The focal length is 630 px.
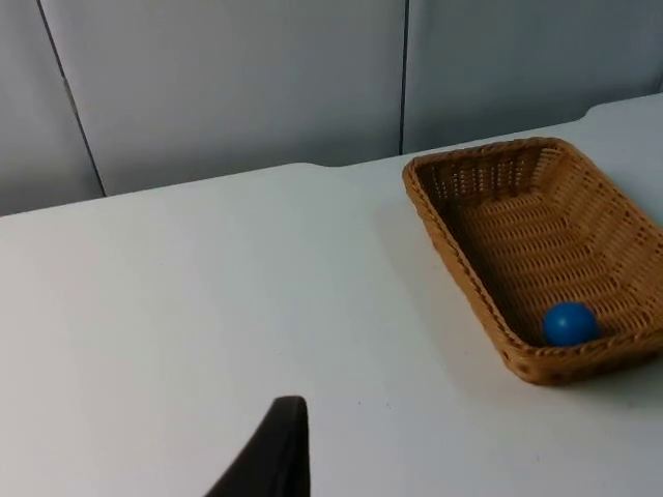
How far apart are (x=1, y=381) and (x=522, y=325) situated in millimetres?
450

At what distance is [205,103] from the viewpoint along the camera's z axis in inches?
29.89

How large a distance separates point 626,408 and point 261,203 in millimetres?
433

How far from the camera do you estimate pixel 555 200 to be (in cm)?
68.5

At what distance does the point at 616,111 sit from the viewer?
34.77 inches

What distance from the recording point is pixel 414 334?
56.9cm

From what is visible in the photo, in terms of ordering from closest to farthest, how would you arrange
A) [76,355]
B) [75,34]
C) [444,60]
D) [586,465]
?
[586,465] < [76,355] < [75,34] < [444,60]

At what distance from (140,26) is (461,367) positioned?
48.8 cm

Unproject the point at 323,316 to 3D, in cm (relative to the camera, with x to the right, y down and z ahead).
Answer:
(-1.1, 5.2, 59.1)

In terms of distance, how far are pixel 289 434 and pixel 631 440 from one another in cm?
46.1

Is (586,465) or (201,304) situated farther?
(201,304)

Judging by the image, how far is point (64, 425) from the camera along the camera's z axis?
508 millimetres

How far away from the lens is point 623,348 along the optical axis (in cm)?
47.3

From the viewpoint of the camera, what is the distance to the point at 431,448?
1.575 ft

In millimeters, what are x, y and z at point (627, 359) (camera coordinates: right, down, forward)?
(236, 80, 518)

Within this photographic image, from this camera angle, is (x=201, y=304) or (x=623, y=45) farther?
(x=623, y=45)

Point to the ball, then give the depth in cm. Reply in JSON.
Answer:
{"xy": [570, 323], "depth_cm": 50.8}

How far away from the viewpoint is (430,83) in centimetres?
80.4

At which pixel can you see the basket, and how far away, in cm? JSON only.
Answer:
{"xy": [539, 254], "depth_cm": 63.3}
